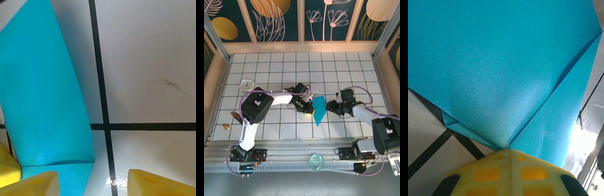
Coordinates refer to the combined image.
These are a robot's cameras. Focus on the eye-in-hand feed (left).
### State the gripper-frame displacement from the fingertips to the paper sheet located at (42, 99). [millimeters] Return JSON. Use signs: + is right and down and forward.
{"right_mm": -33, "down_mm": -15, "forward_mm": 57}

